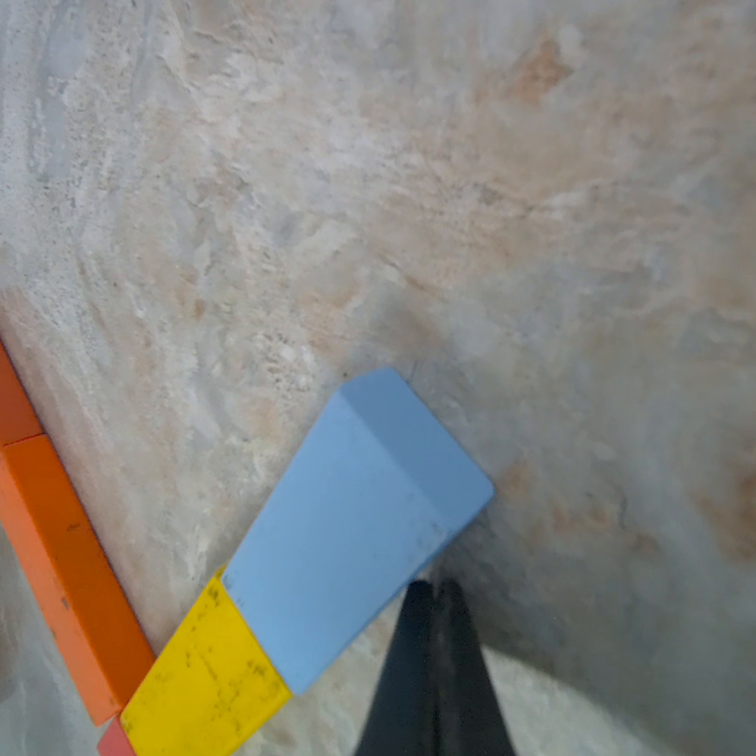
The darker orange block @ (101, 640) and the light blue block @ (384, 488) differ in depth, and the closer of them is the light blue block.
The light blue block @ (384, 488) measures 28mm across.
